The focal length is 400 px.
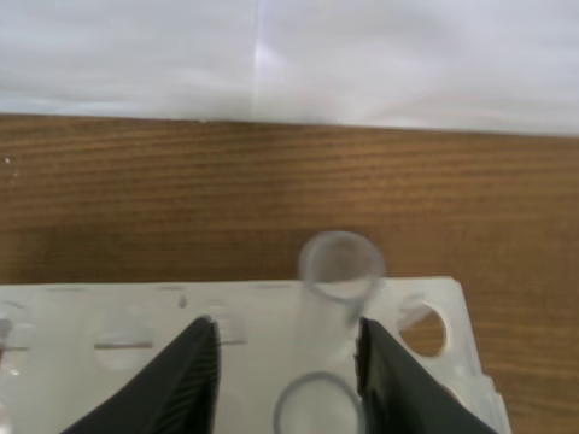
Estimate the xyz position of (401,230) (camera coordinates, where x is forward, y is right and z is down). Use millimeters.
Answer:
(240, 67, 8)

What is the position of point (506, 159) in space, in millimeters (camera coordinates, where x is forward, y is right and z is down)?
(275, 150, -40)

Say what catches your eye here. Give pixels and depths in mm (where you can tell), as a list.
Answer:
- rack (144, 345): 111 mm
- clear test tube (341, 275)

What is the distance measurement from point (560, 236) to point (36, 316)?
0.28 meters

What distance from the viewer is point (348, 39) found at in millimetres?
218

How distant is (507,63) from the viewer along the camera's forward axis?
0.23 m

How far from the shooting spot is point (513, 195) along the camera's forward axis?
261mm

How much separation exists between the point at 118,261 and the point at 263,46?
0.14m

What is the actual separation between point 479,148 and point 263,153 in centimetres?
15.1

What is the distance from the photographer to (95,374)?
10.8cm

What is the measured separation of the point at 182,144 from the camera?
25.3cm

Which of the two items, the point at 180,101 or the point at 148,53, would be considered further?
the point at 180,101

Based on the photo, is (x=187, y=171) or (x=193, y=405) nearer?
(x=193, y=405)

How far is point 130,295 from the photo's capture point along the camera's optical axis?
0.11 metres

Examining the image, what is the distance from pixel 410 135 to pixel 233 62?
13.1 cm

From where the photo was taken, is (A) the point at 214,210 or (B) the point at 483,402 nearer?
(B) the point at 483,402

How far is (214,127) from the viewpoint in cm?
26.1

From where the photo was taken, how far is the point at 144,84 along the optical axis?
0.774 ft
